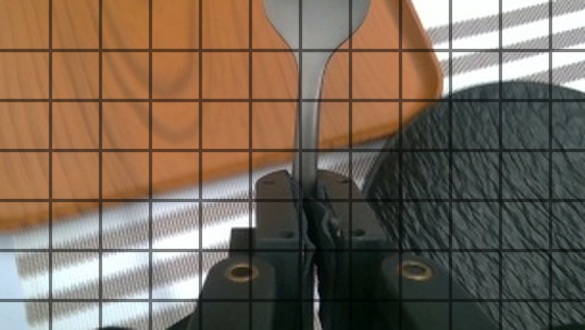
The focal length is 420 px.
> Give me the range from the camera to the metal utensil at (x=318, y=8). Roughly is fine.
11 cm.
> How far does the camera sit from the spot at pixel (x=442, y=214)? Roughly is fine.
22 cm.
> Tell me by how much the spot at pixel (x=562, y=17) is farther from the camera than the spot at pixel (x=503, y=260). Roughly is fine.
7 cm.
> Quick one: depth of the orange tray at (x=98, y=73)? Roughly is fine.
22 cm.
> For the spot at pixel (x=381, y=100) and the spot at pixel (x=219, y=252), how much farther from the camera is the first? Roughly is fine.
4 cm.
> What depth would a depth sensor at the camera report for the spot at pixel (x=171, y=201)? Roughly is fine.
21 cm.
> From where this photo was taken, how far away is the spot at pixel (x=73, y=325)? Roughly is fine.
18 cm.
